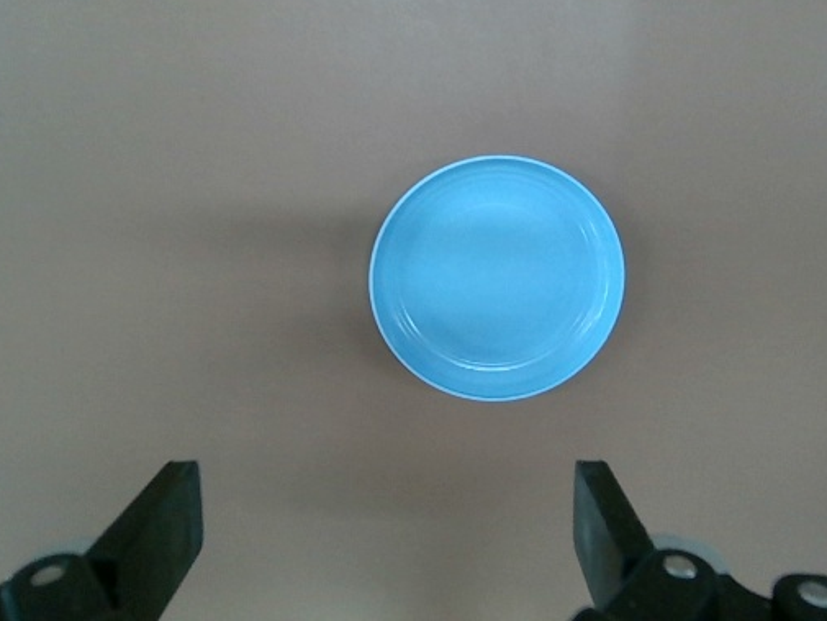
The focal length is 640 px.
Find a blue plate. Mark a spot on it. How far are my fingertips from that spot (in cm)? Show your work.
Where the fingertips would meet: at (389, 475), depth ≈ 16.4 cm
Blue plate: at (498, 261), depth ≈ 50.8 cm
Ahead = object depth − fingertip depth = 50.8 − 16.4 = 34.4 cm
Right of the fingertips ≈ 6.6 cm
Down from the fingertips ≈ -4.1 cm
Straight-line distance = √(ahead² + right² + down²) = √(34.4² + 6.6² + (-4.1)²) = 35.3 cm
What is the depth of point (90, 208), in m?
0.502
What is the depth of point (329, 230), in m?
0.506
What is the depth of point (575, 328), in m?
0.513
